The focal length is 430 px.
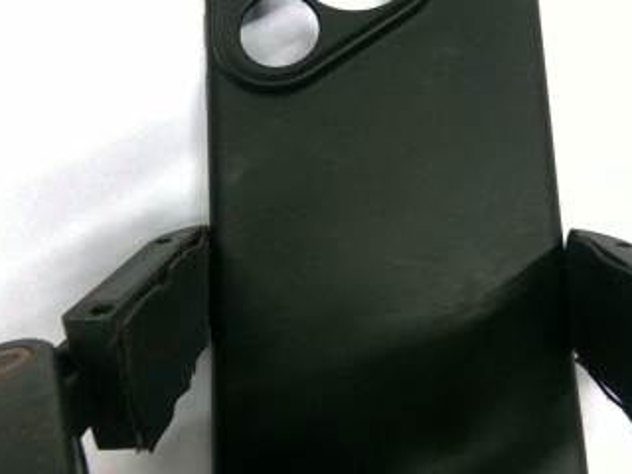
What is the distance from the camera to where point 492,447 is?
90 millimetres

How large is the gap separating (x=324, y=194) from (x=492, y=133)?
42 millimetres

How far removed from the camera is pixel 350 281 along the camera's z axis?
0.318ft

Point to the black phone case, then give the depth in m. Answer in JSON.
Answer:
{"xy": [382, 257], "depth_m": 0.097}

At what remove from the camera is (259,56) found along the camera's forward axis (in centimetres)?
11.1

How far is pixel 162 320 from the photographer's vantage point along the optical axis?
0.08m

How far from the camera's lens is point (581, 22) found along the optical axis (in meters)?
0.12

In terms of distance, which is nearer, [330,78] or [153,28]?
[330,78]

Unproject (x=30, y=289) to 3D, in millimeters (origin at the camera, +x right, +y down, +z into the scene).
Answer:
(-80, 15, 126)

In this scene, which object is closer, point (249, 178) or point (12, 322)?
point (249, 178)

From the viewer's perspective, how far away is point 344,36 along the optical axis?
0.10 m

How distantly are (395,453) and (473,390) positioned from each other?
0.85 inches

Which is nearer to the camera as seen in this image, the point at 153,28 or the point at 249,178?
the point at 249,178

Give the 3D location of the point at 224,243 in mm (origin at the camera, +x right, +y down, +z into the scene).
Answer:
(-21, 2, 101)

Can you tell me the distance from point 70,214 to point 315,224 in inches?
2.95

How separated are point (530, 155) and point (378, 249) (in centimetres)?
4.2

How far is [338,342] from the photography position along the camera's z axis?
9.6 cm

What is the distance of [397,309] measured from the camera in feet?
0.31
